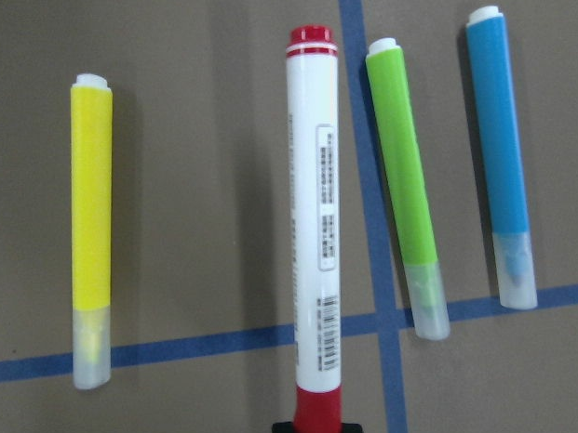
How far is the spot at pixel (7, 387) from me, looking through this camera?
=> Depth: 198 millimeters.
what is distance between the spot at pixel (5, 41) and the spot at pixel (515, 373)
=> I'd say 282 millimeters.
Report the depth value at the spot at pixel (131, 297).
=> About 197 millimeters from the camera.
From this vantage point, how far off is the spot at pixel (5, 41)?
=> Maybe 182 millimeters.
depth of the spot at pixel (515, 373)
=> Around 216 millimeters.
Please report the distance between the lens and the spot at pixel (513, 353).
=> Close to 215 millimeters.
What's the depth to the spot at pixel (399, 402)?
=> It's roughly 212 millimeters from the lens.
